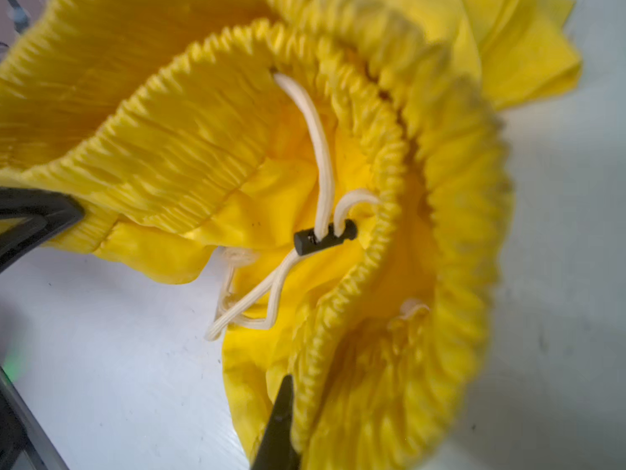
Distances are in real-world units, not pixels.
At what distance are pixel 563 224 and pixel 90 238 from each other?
26.6cm

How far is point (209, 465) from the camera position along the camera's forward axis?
203mm

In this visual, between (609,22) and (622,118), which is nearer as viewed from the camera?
(622,118)

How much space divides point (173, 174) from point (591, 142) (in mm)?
255

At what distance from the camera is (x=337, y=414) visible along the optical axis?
0.075m

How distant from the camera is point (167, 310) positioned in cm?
27.1

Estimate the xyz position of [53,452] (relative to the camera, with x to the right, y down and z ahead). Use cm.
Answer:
(-23.8, 18.6, 25.8)

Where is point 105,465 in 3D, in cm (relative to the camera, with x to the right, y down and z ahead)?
(-17.1, 17.7, 23.3)

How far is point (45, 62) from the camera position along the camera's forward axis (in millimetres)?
82

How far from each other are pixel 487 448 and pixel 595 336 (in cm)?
8.1

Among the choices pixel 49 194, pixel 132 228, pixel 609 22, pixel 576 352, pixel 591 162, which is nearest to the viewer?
pixel 49 194

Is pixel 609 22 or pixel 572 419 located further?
pixel 609 22

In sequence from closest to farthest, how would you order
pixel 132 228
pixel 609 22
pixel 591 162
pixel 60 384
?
pixel 132 228 < pixel 591 162 < pixel 609 22 < pixel 60 384

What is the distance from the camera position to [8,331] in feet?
1.170

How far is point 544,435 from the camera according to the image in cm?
14.8

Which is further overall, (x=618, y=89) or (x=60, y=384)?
(x=60, y=384)

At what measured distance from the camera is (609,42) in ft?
0.689

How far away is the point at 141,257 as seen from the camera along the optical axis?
13.7 cm

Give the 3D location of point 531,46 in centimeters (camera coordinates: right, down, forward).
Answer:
(16.6, -13.4, 21.4)

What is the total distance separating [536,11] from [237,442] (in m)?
0.379

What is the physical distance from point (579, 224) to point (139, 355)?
0.356 metres

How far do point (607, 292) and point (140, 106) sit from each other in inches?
9.26

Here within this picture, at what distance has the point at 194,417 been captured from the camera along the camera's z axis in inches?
8.68
